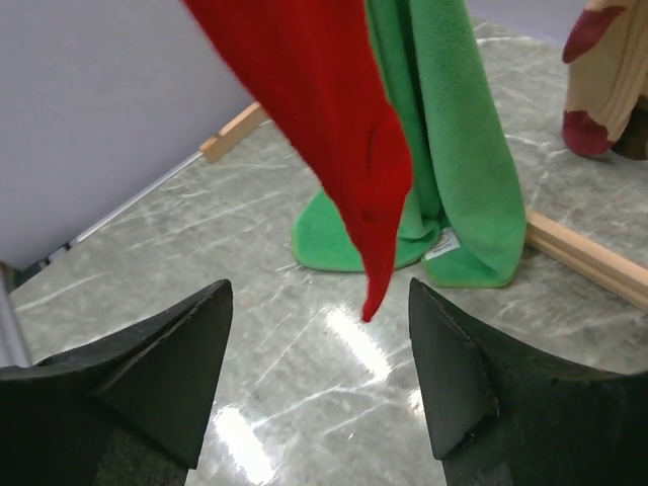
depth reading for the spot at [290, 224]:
438 mm.
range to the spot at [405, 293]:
372 mm.
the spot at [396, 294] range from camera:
373 mm.
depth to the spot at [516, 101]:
471 mm.
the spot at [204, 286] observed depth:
418 mm.
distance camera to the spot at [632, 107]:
351 mm.
